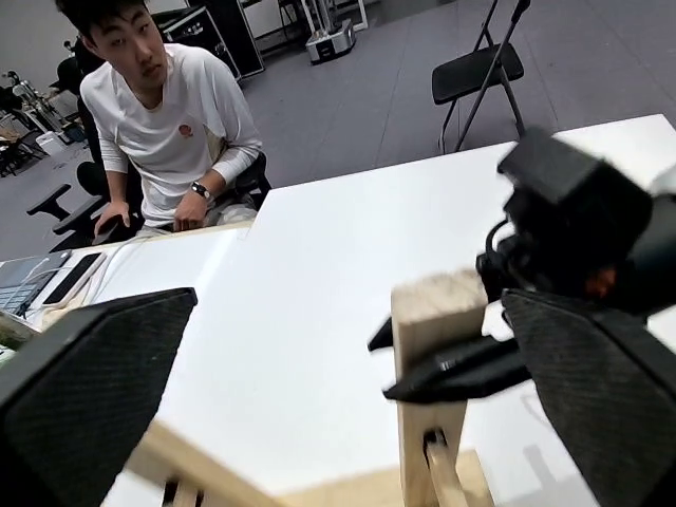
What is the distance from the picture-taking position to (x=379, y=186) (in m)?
0.580

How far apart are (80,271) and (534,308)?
3.159 ft

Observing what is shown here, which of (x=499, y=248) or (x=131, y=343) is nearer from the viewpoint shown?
(x=131, y=343)

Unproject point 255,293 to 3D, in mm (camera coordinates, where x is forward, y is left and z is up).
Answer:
(518, 146, -27)

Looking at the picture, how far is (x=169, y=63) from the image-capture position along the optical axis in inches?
34.87

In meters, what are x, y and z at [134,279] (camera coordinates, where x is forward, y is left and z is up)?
(0.673, 0.442, -0.005)

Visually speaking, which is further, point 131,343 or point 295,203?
point 295,203

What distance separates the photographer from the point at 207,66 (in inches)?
35.90

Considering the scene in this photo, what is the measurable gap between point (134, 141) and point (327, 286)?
2.916 feet

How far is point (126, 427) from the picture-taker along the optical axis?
68mm

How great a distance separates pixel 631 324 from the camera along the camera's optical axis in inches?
2.43

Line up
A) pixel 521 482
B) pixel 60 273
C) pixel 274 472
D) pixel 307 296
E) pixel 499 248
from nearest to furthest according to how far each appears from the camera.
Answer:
1. pixel 499 248
2. pixel 521 482
3. pixel 274 472
4. pixel 307 296
5. pixel 60 273

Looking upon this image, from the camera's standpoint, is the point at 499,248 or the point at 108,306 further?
the point at 499,248

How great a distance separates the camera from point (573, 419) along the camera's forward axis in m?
0.070

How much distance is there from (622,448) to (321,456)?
0.317m

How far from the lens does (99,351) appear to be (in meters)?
0.061

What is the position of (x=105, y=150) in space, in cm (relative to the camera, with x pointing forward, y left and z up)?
(103.9, 77.8, 41.0)

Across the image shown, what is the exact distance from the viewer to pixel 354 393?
35.6 cm

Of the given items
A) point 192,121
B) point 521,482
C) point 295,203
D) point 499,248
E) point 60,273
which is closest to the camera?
point 499,248

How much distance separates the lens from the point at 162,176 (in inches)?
40.81

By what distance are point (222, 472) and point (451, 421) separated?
145 mm

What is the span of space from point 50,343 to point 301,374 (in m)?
0.356

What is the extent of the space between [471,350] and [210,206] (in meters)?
1.018
